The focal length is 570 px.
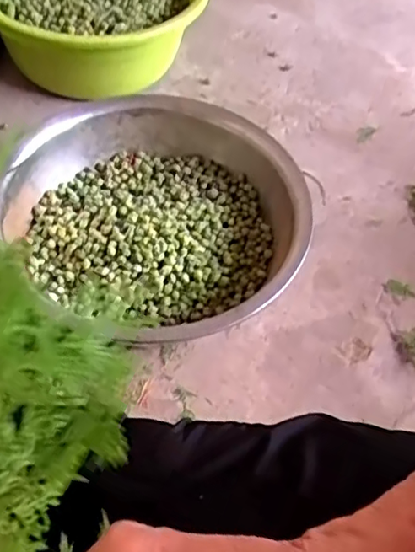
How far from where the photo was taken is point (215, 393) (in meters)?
0.788

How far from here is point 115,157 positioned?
36.52 inches

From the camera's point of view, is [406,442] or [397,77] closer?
[406,442]

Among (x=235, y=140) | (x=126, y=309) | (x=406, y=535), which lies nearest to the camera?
(x=406, y=535)

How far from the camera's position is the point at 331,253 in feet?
3.043

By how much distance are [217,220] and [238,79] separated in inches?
17.52

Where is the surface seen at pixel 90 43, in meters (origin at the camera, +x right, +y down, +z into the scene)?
(-0.191, -0.381, 0.915)

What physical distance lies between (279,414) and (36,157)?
0.506 metres

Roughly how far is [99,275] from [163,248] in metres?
0.096

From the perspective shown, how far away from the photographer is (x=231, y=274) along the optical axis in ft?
2.683

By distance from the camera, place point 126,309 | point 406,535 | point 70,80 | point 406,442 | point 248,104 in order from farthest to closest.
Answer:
1. point 248,104
2. point 70,80
3. point 126,309
4. point 406,442
5. point 406,535

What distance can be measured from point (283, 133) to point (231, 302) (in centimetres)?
43.9

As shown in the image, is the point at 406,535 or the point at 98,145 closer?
the point at 406,535

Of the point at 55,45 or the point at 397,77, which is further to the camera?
the point at 397,77

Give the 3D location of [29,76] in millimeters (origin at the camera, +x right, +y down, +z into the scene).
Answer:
(-332, -374, 1045)

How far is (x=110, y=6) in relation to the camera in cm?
100.9

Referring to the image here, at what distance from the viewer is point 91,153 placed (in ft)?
3.018

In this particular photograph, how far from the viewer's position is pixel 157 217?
0.831 metres

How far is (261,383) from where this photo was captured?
795 mm

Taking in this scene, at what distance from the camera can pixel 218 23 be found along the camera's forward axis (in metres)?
1.252

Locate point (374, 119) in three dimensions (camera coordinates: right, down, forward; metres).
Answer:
(0.335, -0.314, 1.134)

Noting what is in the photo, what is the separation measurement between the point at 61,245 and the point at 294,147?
49.3 centimetres

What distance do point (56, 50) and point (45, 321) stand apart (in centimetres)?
87.7
